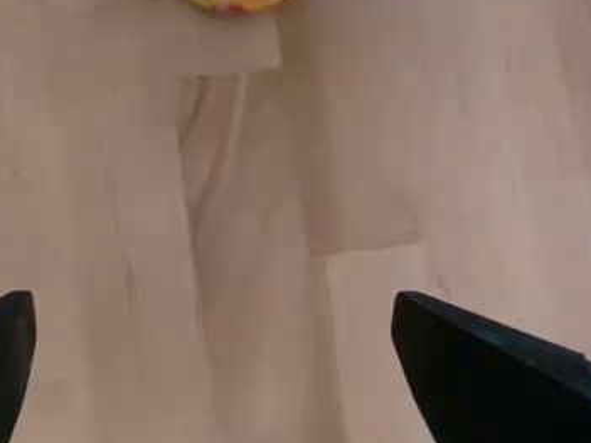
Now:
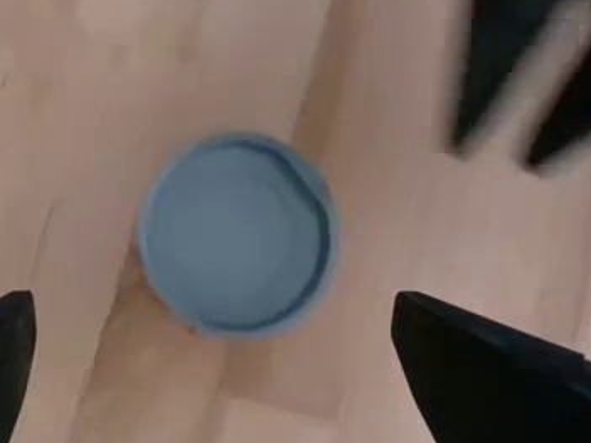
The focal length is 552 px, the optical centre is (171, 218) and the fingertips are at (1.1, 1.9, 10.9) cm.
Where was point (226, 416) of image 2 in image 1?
[326, 272]
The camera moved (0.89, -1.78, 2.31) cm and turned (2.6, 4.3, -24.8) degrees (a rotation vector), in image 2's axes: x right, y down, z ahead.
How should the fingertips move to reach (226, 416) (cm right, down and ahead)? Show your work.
In image 1: (326, 272)
Lens distortion: small
Corrected for the turn = (326, 272) rotated by (-2.6, -4.3, 24.8) degrees = (243, 347)
Parallax in y = 347 − 416 = -69 px
Pixels from centre = 347 − 218 = 129 px
Depth = (focal length × move down − pixels from centre × move ahead) / parallax = (552 × (-1.78) − 129 × 2.31) / (-69) = (-982.56 − 297.99) / (-69) = -1280.55 / (-69) = 18.6 cm
Right of the camera = (x − centre x) × depth / focal length = (226 − 171) × 18.6 / 552 = 1.9 cm
Down from the camera = (y − centre y) × depth / focal length = (416 − 218) × 18.6 / 552 = 6.7 cm
Offset = (right, down, depth) − fingertips = (1.9, 6.7, 18.6) − (1.1, 1.9, 10.9) = (0.8, 4.8, 7.7) cm
Would closing now pinch that exact spot? no
